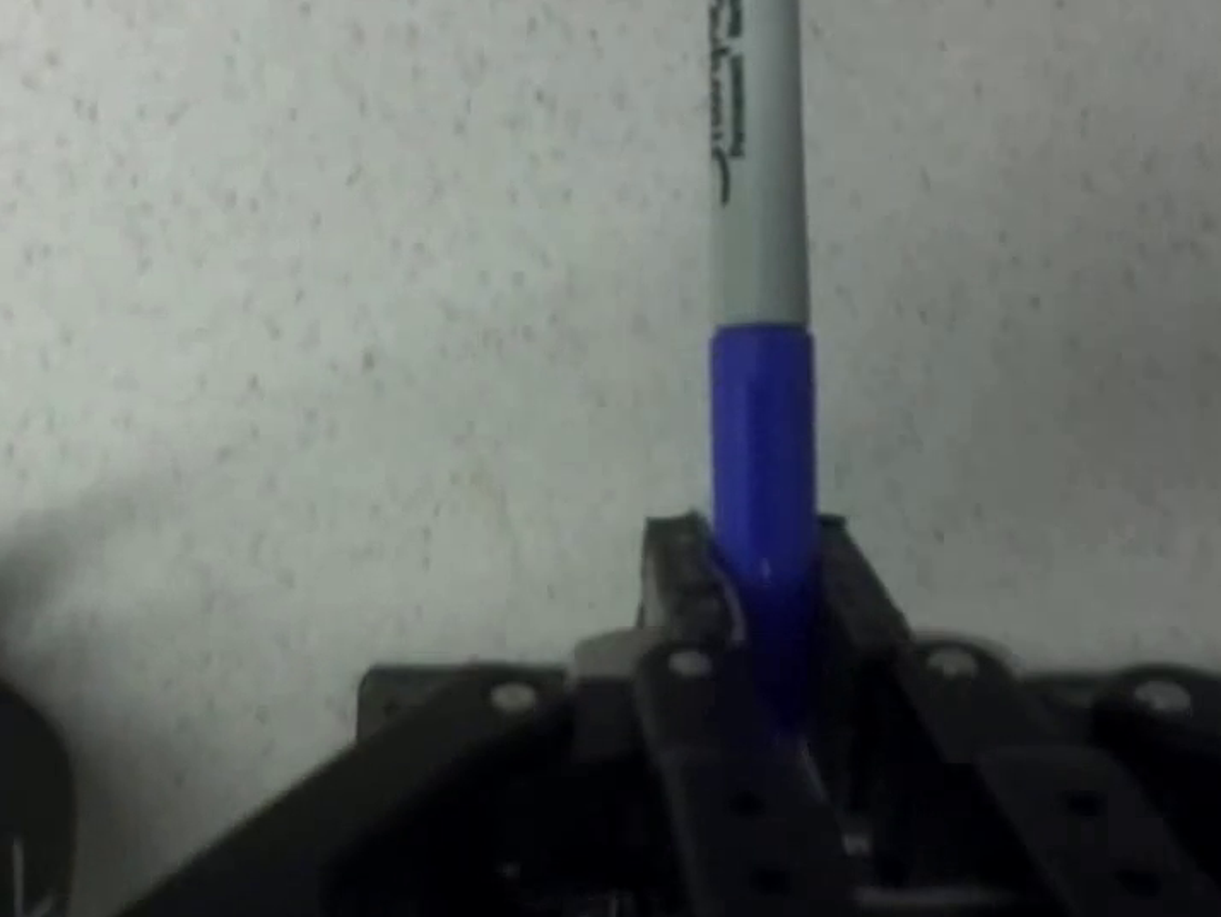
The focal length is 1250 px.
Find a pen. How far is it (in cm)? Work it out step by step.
Pixel: (760, 240)
Opposite edges: (713, 283), (806, 280)
Span in the image = sqrt((806 - 713)**2 + (283 - 280)**2) = 93 px
Real span ~ 1.2 cm
Distance = focal length * real span / span in the image = 1250 * 1.2 / 93 = 16.1 cm
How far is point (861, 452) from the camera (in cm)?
28.1
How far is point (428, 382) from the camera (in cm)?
26.7
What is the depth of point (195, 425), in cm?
26.5
